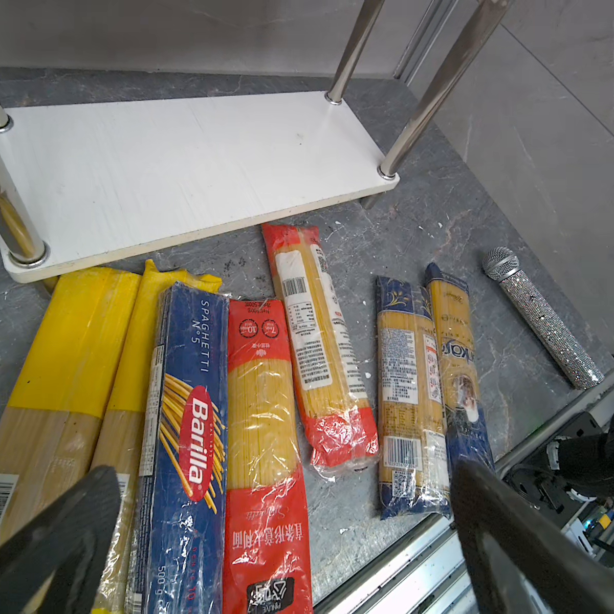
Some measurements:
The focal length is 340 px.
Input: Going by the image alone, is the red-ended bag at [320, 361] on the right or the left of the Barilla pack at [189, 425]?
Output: Right
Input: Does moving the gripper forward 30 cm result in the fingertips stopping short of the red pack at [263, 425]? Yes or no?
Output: No
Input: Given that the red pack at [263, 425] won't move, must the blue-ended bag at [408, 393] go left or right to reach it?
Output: Left
